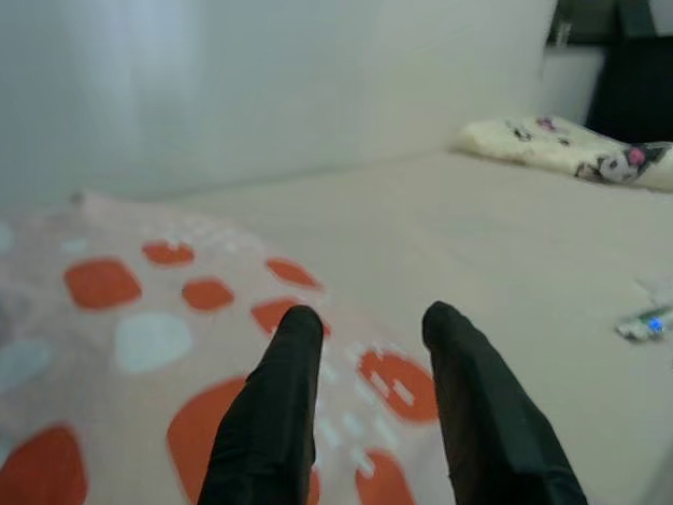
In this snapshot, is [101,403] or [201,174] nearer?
[101,403]

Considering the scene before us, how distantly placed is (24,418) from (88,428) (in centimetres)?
4.3

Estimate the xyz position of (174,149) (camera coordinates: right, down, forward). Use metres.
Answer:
(-0.315, -0.200, 0.855)

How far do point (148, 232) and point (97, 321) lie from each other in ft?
0.470

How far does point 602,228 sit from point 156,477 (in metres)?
0.922

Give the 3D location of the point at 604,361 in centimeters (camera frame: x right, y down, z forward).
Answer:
(31.7, 12.9, 51.1)

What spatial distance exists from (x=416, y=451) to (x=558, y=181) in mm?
1057

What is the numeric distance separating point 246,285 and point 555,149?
1.140 m

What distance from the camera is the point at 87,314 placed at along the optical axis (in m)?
0.287

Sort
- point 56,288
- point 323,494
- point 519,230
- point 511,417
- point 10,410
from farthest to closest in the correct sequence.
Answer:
point 519,230 → point 56,288 → point 10,410 → point 323,494 → point 511,417

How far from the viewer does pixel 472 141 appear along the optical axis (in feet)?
4.327

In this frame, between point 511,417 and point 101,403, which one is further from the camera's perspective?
point 101,403

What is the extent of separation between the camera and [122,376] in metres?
0.245

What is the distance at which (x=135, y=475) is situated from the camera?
0.653ft

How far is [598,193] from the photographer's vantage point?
1036 mm

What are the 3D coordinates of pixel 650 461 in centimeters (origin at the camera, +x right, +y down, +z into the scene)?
(28.9, 19.2, 39.8)

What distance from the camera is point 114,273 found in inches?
13.09

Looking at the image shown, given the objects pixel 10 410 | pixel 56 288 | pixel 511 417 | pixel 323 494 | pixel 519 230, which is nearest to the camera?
pixel 511 417

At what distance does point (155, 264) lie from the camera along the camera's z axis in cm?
35.4

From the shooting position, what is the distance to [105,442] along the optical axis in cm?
21.3

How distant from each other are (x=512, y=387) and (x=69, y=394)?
24.7 cm

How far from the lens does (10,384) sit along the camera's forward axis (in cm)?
25.1

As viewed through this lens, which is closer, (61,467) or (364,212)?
(61,467)
